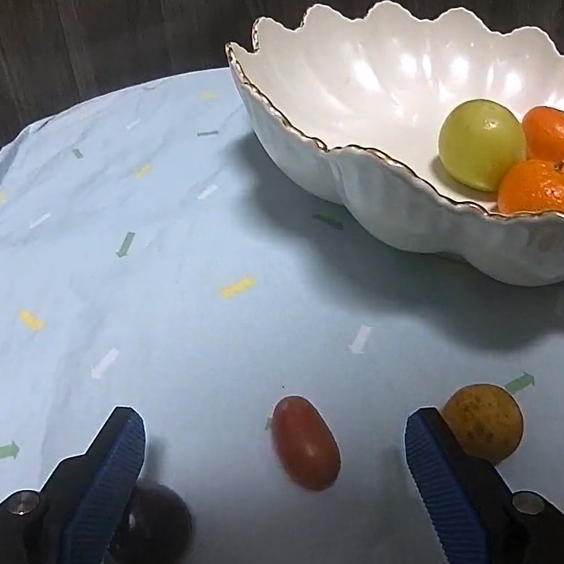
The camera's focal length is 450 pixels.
For moving the small yellow-brown fruit at x=485, y=422 to the dark plum at x=152, y=531, state the direction in the image: up or down.
down
Measured from the camera, is the dark plum at x=152, y=531 closer or farther than the light-blue cloth at x=148, y=268?
closer
With respect to the red oval fruit at x=305, y=444, is the small yellow-brown fruit at x=485, y=422 on the right or the left as seen in the photo?
right
